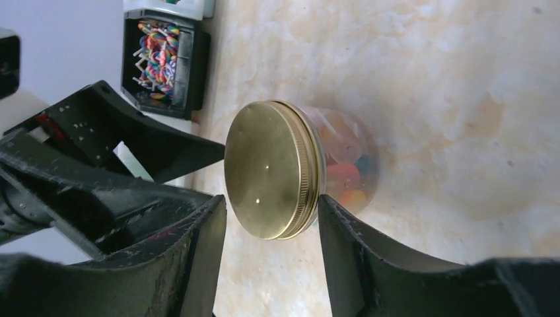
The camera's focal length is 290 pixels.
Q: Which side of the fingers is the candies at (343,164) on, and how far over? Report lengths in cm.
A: 4.1 to the right
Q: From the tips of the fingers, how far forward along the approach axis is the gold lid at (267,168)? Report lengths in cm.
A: 2.0
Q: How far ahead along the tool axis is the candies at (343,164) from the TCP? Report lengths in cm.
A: 2.5
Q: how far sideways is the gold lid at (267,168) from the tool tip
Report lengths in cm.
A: 0.3 to the left
